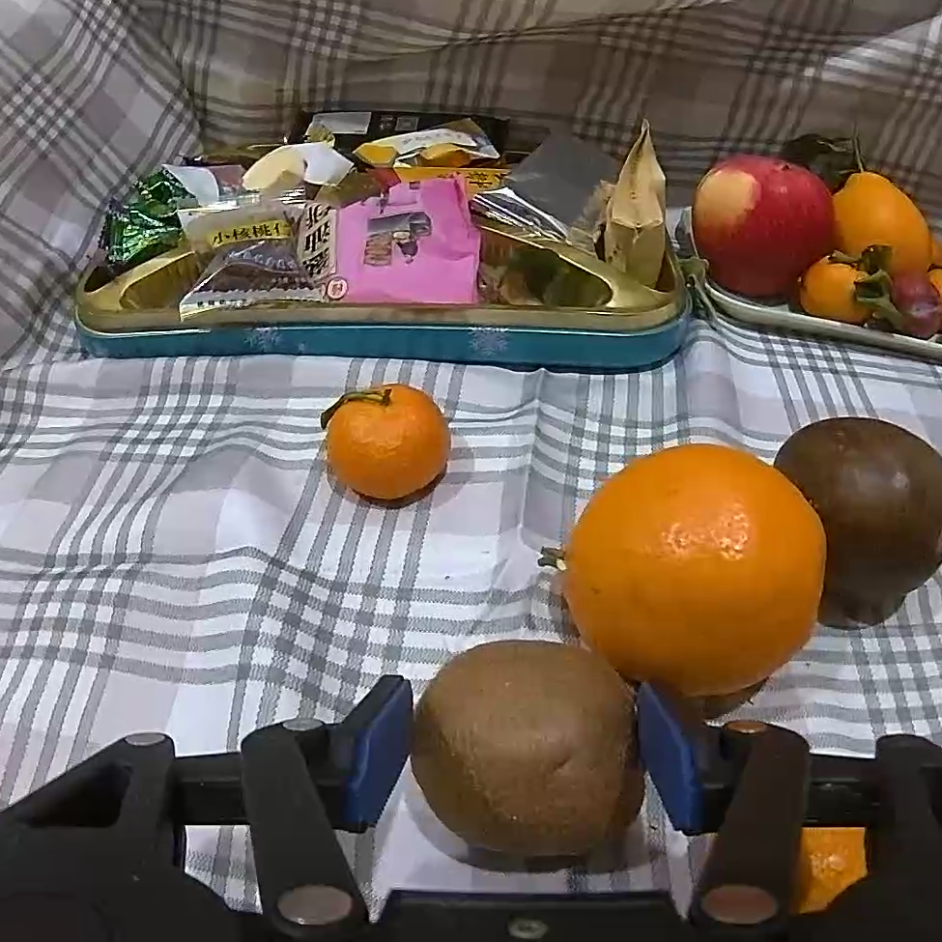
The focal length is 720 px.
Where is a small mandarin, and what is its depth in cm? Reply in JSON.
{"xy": [388, 442], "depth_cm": 23.9}
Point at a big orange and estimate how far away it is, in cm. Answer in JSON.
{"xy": [696, 567], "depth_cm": 17.4}
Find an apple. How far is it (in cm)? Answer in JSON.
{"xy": [763, 224], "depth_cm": 32.4}
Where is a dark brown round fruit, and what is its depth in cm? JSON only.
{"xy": [874, 514], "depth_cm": 20.0}
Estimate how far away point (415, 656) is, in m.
0.212
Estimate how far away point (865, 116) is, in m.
0.359
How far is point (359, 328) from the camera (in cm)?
29.4
